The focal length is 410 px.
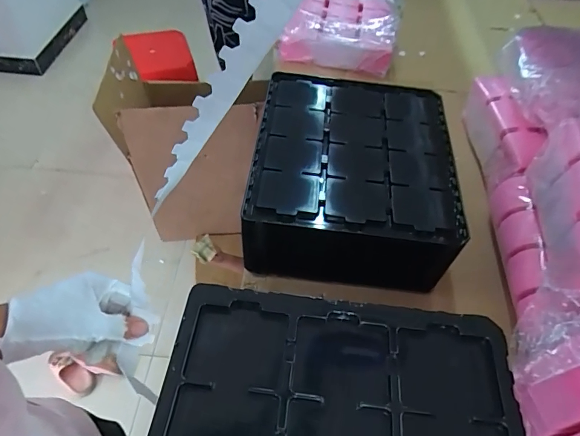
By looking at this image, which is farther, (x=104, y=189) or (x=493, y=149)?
(x=104, y=189)

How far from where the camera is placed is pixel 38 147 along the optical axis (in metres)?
1.955

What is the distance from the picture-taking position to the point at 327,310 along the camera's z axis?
442 millimetres

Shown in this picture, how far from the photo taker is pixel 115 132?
1.179 metres

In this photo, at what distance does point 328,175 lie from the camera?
673 mm

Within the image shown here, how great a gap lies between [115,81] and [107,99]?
191mm

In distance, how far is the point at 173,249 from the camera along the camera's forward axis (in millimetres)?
1631

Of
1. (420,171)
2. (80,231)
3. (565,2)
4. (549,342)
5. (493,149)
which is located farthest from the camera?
(80,231)

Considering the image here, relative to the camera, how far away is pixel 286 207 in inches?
24.39

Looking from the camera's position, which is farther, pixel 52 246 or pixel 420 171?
pixel 52 246

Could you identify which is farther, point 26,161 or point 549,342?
point 26,161

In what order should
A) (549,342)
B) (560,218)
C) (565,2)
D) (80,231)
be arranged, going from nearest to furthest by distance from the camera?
(549,342), (560,218), (565,2), (80,231)

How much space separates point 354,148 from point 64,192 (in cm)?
156.1

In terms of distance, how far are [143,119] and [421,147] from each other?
77.7 cm

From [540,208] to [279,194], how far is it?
42.3 cm

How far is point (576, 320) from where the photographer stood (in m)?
0.439

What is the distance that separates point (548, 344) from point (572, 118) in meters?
0.400

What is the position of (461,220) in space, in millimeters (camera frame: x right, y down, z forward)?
(270, 3, 638)

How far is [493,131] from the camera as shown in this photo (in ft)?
2.890

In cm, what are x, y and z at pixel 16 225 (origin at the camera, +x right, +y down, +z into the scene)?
(-119.6, 3.3, 178.7)

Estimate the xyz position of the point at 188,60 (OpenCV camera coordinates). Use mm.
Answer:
(-400, -622, 1614)

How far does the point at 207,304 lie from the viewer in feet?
1.440

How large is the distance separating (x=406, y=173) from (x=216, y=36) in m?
1.176
